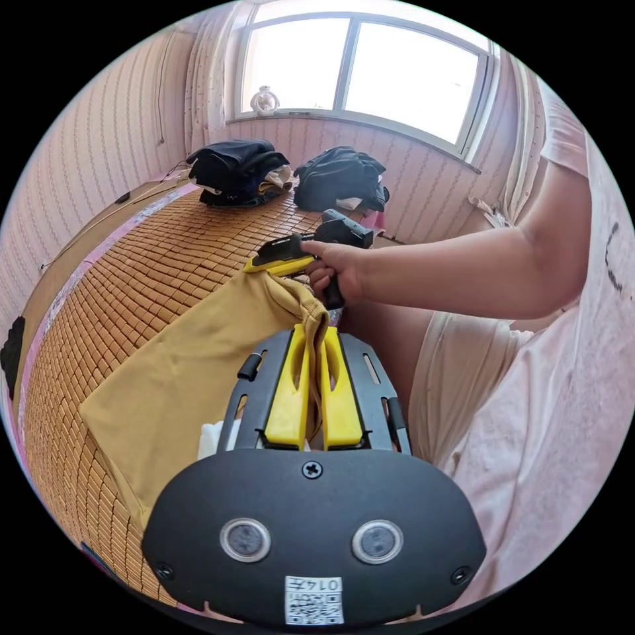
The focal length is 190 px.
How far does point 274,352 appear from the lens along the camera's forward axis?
0.311ft

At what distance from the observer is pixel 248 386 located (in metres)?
0.076

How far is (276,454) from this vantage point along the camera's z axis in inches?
1.94

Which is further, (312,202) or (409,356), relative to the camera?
(312,202)

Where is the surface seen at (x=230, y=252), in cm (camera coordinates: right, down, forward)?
(-21.1, -17.2, 39.2)

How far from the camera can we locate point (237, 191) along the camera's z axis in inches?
17.59

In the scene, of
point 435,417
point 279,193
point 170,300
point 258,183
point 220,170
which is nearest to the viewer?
point 435,417

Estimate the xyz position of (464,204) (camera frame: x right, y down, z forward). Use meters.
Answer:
(1.079, -0.905, 0.962)

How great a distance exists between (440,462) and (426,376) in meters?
0.111

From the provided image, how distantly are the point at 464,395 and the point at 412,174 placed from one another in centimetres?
149.7

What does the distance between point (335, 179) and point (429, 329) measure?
1.745 feet

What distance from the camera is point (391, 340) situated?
0.280 m

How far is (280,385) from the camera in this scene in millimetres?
78

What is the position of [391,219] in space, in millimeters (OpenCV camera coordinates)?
(587, -860, 1311)

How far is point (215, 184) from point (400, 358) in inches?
27.02

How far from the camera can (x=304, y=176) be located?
1.636ft

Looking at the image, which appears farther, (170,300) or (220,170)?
(220,170)

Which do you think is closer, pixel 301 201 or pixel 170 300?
pixel 170 300

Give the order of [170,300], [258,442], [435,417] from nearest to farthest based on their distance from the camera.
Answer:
[258,442], [435,417], [170,300]

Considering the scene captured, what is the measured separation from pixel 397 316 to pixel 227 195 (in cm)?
61.8

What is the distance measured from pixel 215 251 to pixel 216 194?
0.930ft

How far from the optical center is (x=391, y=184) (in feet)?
3.578

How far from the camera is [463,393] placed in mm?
162
